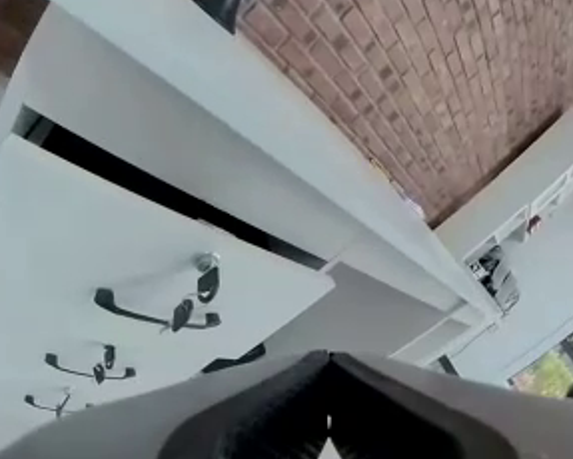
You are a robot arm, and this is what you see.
### From the camera, how far is the drawer at pixel x=136, y=224 (mm)? Answer in a sentence.
It's about 189 mm away.

### What is the depth value of the point at x=236, y=136 (mm)? Answer in a sentence.
The camera is 198 mm from the point at x=236, y=136.

### distance from the drawer at pixel x=136, y=224 to the point at x=514, y=326 (mm)? Tell me briefly.
Roughly 3067 mm in a straight line.

### i need the depth for the point at x=560, y=326
I need it in mm. Answer in a sentence.
That's 1974 mm.

### The point at x=372, y=64 and the point at x=102, y=248: which one is nearer to the camera? Answer in a sentence.
I'd say the point at x=102, y=248.

